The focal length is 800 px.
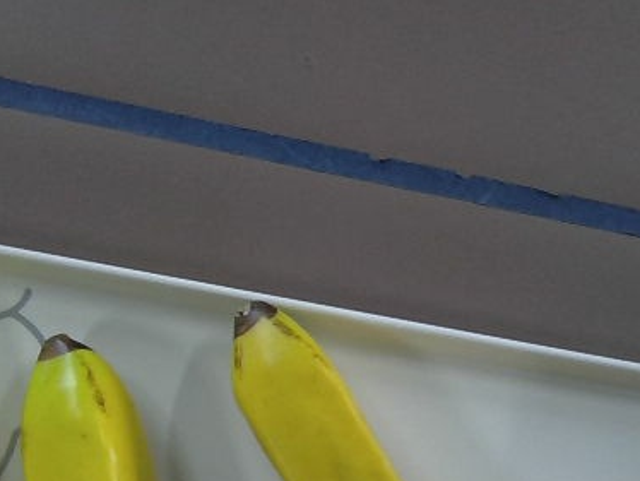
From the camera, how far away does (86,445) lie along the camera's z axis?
228 millimetres

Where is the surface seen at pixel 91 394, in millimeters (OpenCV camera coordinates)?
(-67, 45, 234)

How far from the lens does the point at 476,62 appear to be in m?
0.29

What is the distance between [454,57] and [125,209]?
0.13m

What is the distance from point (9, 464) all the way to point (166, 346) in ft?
0.21

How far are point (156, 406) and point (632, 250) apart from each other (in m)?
0.17

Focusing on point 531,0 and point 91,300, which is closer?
point 91,300

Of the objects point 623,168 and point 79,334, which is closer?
point 79,334

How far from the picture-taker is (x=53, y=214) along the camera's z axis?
0.27 meters

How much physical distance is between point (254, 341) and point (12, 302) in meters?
0.09

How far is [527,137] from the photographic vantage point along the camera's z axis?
0.28 metres

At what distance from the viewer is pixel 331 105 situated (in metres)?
0.28

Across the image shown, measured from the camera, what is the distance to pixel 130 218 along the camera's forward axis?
0.27 metres

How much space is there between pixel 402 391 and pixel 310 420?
47mm

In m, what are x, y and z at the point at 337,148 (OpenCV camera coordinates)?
(0.006, -0.032, 0.281)

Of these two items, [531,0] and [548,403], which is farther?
[531,0]

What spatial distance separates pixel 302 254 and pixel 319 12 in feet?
0.28

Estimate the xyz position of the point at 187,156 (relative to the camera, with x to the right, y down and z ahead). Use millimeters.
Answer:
(-46, -29, 278)

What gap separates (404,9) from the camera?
291 millimetres

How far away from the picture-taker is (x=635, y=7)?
29.5 cm

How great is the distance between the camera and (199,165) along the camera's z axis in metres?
0.28
